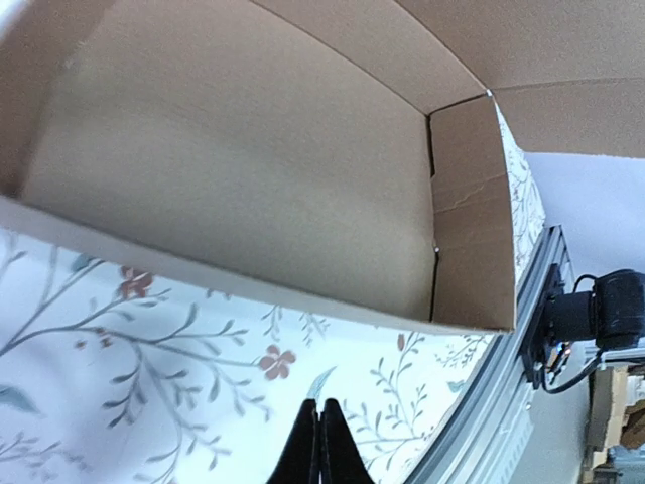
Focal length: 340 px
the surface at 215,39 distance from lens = 17 centimetres.
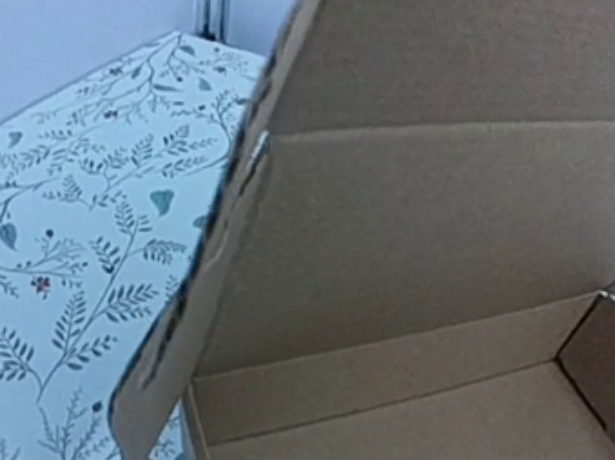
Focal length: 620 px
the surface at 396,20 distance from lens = 9 centimetres.
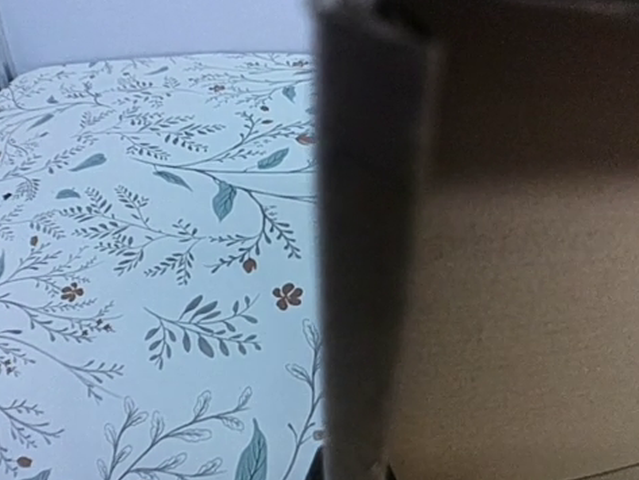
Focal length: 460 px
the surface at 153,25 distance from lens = 46 centimetres.
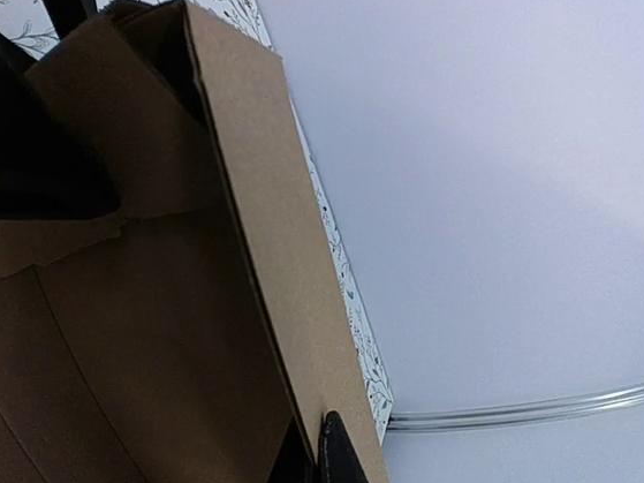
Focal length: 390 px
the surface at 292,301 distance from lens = 8 centimetres.
